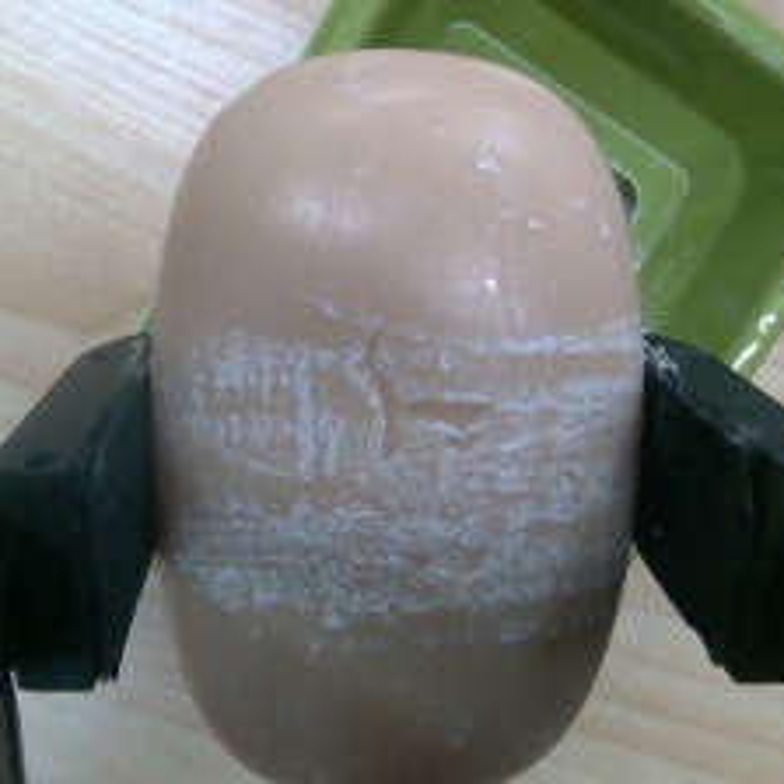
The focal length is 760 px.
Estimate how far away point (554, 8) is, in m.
0.134
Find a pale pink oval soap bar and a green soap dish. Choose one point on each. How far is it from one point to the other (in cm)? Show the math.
Pale pink oval soap bar: at (393, 320), depth ≈ 6.6 cm
Green soap dish: at (719, 117), depth ≈ 13.7 cm
Gap in the image plane ≈ 7.5 cm
Depth gap = 13.7 − 6.6 = 7.1 cm
Distance = √(gap in the image plane² + depth gap²) = √(7.5² + 7.1²) = 10.3 cm
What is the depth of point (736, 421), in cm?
7.2
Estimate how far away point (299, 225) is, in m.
0.066
